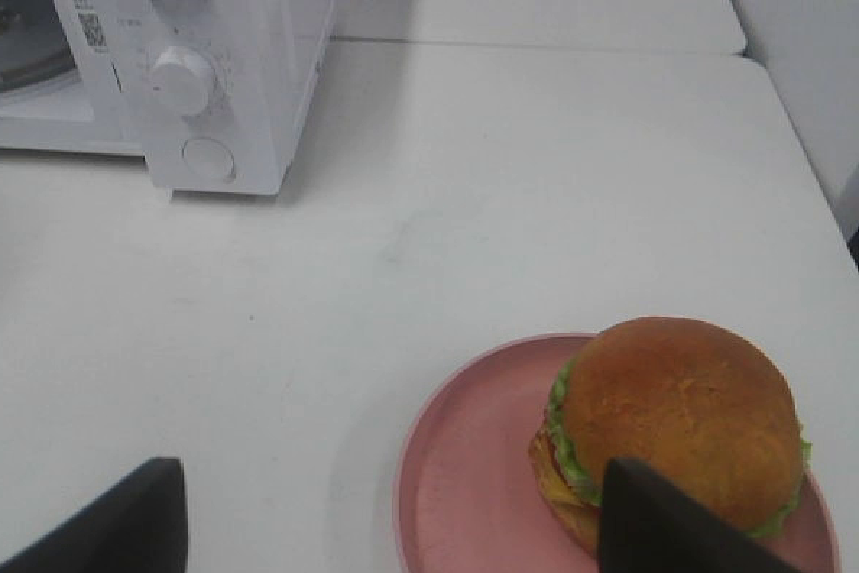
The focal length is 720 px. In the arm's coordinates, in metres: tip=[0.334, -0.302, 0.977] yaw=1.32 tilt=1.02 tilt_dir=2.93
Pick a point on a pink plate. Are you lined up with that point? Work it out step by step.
Pink plate: pixel (469, 521)
Going straight down, the gripper lands: below the image
Offset right in the image ≈ 0.028 m
Offset up in the image ≈ 0.093 m
Image right, in the arm's axes = (cos(yaw), sin(yaw)) = (cos(1.32), sin(1.32)) = (0.248, 0.969)
Image up, in the arm's axes = (-sin(yaw), cos(yaw)) = (-0.969, 0.248)
Move = offset right × image right + offset up × image up = 0.028 × (0.248, 0.969) + 0.093 × (-0.969, 0.248) = (-0.083, 0.050) m
Target = tip + move = (0.334, -0.302) + (-0.083, 0.050) = (0.251, -0.252) m
Distance to move = √((-0.083)² + 0.050²) = 0.097 m
Lined up (within 0.02 m)? 0.097 ≥ 0.02, so no
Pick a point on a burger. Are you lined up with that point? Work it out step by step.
Burger: pixel (671, 413)
Going straight down, the gripper lands: below the image
Offset right in the image ≈ 0.103 m
Offset up in the image ≈ 0.094 m
Image right, in the arm's axes = (cos(yaw), sin(yaw)) = (cos(1.32), sin(1.32)) = (0.248, 0.969)
Image up, in the arm's axes = (-sin(yaw), cos(yaw)) = (-0.969, 0.248)
Move = offset right × image right + offset up × image up = 0.103 × (0.248, 0.969) + 0.094 × (-0.969, 0.248) = (-0.066, 0.123) m
Target = tip + move = (0.334, -0.302) + (-0.066, 0.123) = (0.268, -0.179) m
Distance to move = √((-0.066)² + 0.123²) = 0.140 m
Lined up (within 0.02 m)? 0.140 ≥ 0.02, so no
